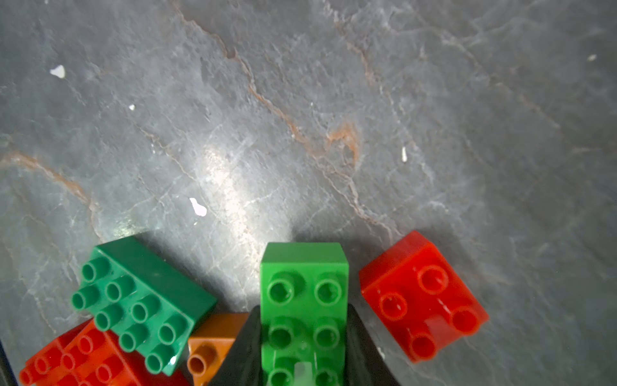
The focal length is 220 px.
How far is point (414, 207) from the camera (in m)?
0.095
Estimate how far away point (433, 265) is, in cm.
7.4
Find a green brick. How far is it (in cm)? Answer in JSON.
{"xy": [144, 302], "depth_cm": 10.0}
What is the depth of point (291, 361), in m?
0.079
